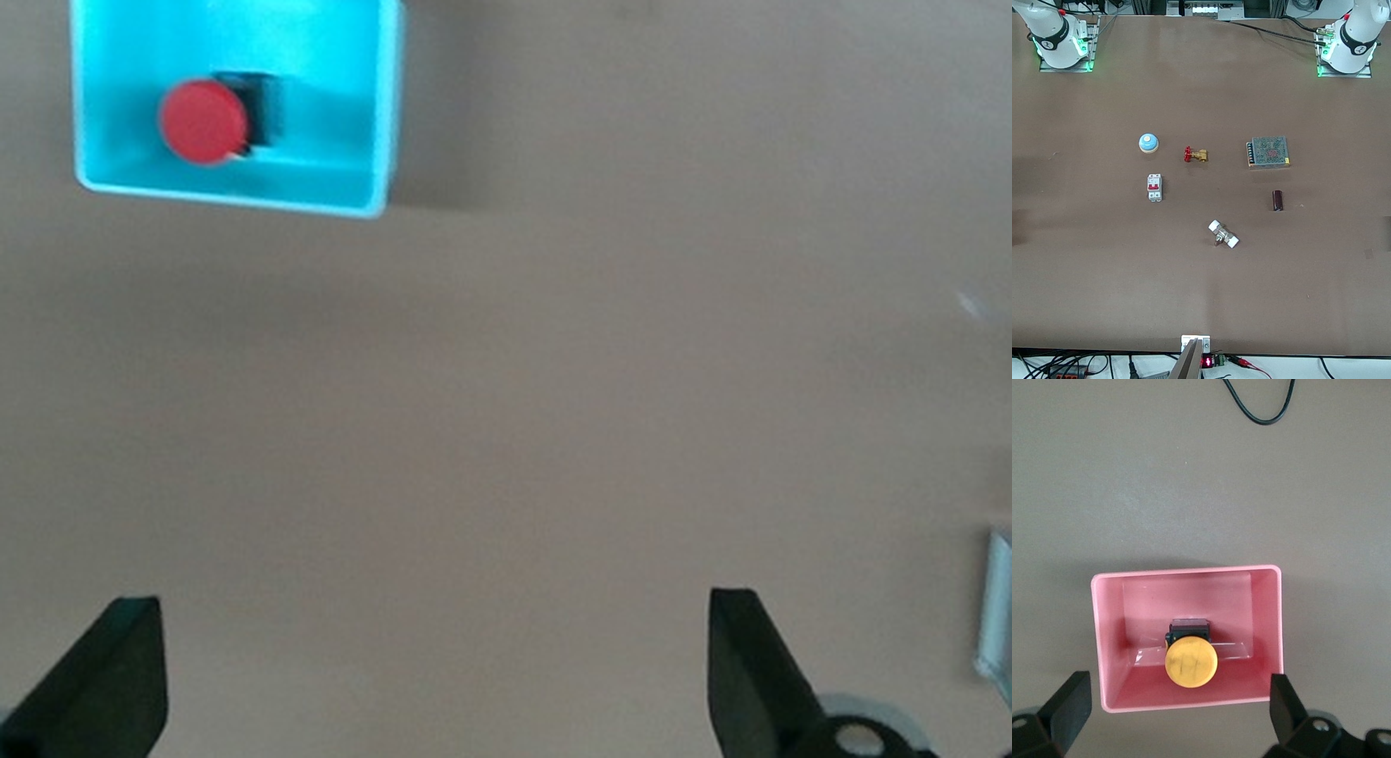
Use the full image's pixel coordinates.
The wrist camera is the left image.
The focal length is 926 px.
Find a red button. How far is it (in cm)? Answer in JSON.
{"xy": [204, 123], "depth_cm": 42.0}
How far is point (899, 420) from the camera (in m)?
0.513
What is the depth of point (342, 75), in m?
0.486
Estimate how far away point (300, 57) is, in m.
0.485
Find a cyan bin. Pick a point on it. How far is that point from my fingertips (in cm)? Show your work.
Where the fingertips would meet: at (442, 614), depth ≈ 16.4 cm
Cyan bin: at (355, 188), depth ≈ 46.2 cm
Forward = object depth - fingertip depth = 46.2 - 16.4 = 29.8 cm
Right of the fingertips ≈ -6.2 cm
Down from the fingertips ≈ -10.0 cm
Total distance = √(forward² + right² + down²) = √(29.8² + (-6.2)² + (-10.0)²) = 32.0 cm
